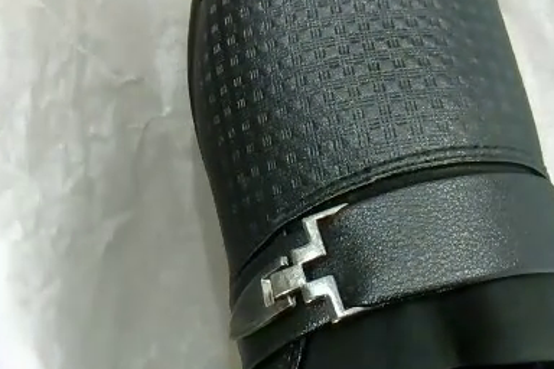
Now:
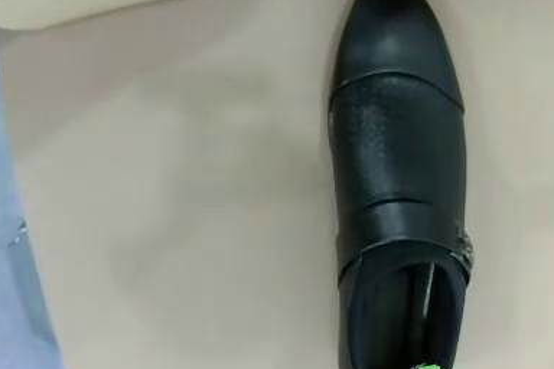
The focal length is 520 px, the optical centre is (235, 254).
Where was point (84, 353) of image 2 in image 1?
out of view
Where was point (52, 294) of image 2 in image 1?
out of view
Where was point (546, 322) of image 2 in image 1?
out of view
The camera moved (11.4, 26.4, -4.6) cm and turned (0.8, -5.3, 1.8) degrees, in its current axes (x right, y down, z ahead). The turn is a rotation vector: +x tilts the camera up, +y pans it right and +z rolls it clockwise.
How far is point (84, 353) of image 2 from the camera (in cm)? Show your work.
Same point in image 1: out of view, so can't triangulate
Depth by eye ≈ 39.0 cm
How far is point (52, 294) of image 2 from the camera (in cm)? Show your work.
Same point in image 1: out of view, so can't triangulate
Depth by eye ≈ 37.6 cm
